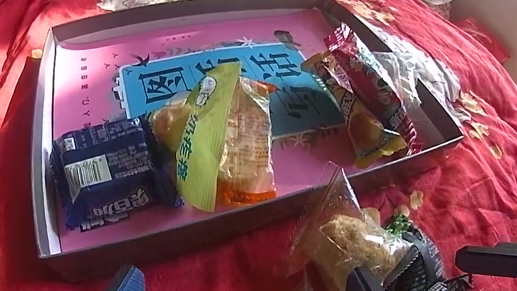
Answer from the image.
Operator: What would a ruler say the green sachet seen at (203, 139) is, lengthwise?
Robot: 7.7 cm or so.
Operator: What depth would a depth sensor at the camera report for the green sachet seen at (203, 139)?
Robot: Close to 16.9 cm.
